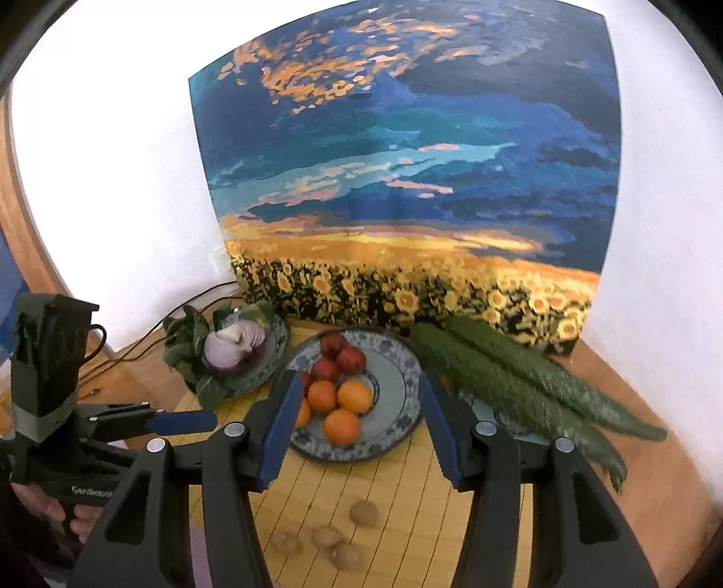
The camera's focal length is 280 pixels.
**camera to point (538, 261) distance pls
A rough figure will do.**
about 23cm

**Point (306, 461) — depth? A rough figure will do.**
about 24cm

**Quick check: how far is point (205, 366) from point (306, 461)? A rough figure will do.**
about 16cm

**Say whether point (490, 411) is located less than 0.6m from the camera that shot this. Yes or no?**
yes

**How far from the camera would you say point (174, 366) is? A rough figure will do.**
about 29cm

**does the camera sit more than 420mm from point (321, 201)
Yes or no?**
no

